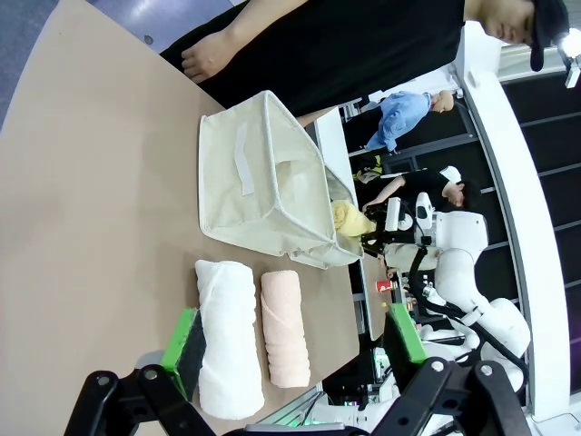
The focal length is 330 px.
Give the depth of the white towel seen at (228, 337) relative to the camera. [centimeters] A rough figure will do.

39 centimeters

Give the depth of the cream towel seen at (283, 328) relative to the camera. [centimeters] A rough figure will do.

55 centimeters

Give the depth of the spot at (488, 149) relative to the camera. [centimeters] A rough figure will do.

361 centimeters

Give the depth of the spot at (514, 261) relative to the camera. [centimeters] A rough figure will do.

330 centimeters

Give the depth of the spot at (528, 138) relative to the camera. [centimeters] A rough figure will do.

336 centimeters

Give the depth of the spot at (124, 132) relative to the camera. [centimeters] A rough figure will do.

38 centimeters

